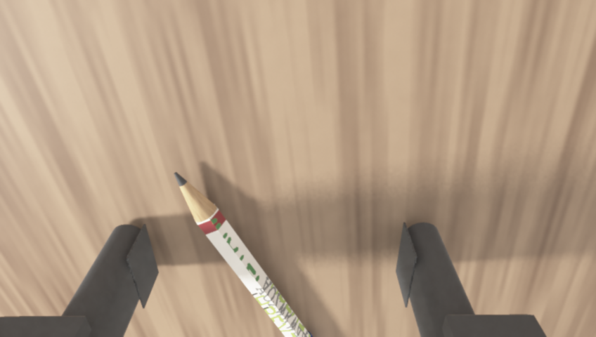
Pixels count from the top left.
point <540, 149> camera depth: 0.125 metres
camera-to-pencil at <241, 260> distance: 0.139 metres
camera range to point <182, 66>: 0.112 metres
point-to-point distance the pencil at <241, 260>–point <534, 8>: 0.115 metres
